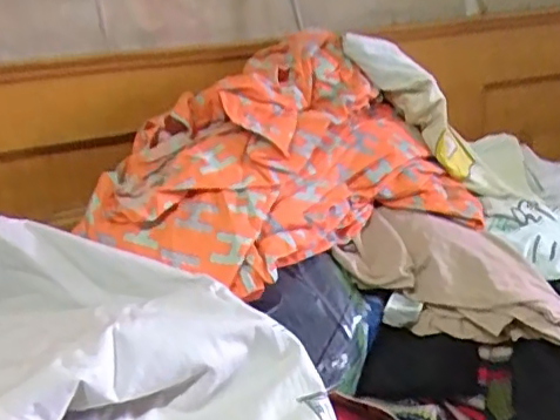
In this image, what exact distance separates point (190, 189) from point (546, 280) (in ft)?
1.25

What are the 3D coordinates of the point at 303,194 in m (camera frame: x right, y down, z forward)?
(0.025, -0.017, 0.686)

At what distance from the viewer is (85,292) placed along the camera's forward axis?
62.4cm

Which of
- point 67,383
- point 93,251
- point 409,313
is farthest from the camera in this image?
point 409,313

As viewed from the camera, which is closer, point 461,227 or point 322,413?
point 322,413

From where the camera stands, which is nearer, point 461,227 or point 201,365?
point 201,365

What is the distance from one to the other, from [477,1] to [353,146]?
1.253 ft

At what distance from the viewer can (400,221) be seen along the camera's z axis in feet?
2.37

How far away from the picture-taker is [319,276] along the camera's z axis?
68.5cm

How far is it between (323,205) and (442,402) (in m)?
0.24

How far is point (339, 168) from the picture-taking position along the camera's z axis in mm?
723

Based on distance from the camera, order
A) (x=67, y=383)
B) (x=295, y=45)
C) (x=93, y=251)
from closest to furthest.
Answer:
(x=67, y=383)
(x=93, y=251)
(x=295, y=45)

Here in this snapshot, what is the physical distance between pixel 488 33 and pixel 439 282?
498 mm

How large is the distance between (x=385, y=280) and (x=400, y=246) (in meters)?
0.04

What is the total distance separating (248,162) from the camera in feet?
2.29

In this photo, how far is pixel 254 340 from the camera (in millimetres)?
514

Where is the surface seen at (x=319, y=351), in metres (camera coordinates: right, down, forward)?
(0.039, 0.140, 0.639)

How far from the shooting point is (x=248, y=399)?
49.3 centimetres

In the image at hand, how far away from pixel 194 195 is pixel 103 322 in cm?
18.0

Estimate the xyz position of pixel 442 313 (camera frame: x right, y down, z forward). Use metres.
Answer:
(0.170, 0.109, 0.671)

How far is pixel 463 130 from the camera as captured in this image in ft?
3.61

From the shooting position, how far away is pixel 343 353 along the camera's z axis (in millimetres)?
645

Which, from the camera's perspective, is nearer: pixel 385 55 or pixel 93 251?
pixel 93 251
